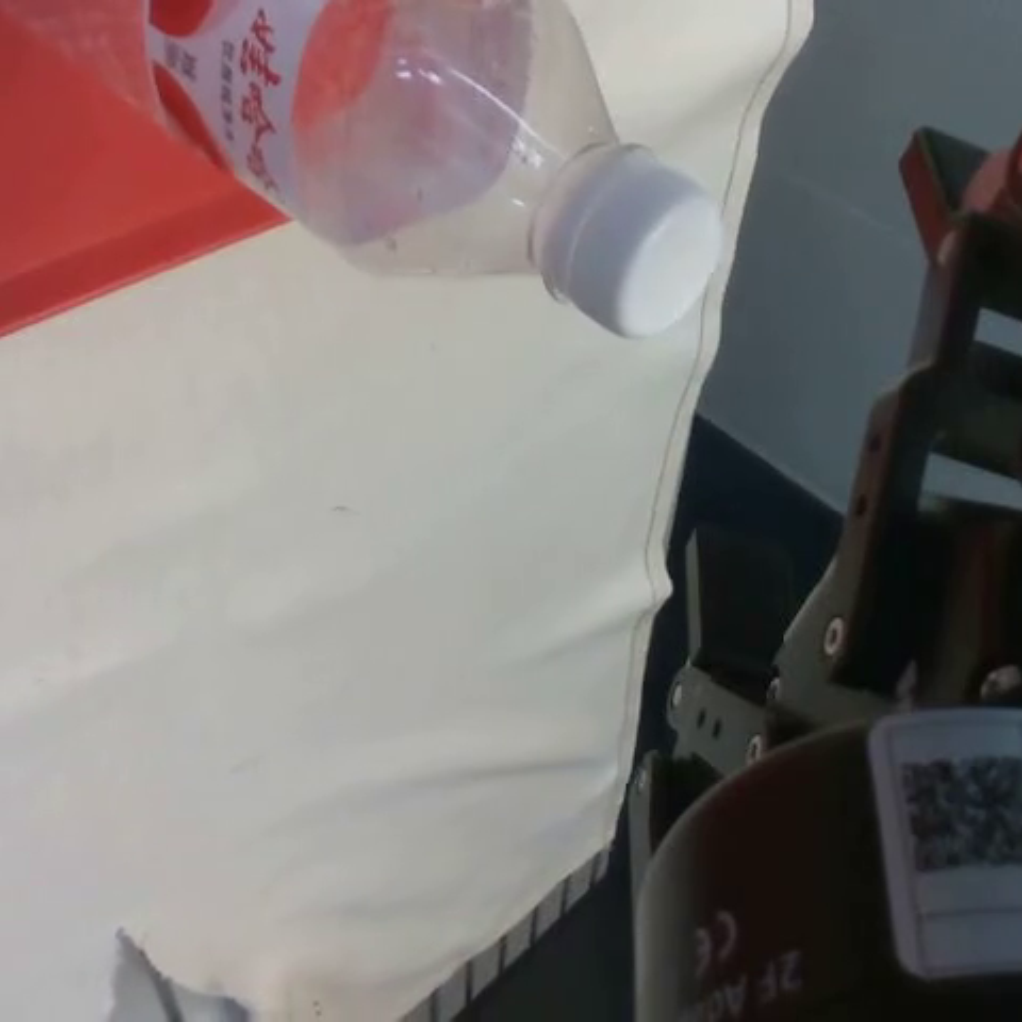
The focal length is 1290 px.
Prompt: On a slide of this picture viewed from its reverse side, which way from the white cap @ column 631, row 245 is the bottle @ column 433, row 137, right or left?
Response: Right.

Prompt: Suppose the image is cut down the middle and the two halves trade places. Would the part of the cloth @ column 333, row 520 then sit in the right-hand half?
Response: Yes.

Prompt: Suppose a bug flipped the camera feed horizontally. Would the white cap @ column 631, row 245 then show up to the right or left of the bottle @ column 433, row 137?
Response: Left.

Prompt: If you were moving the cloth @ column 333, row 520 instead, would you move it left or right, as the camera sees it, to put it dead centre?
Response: Right.

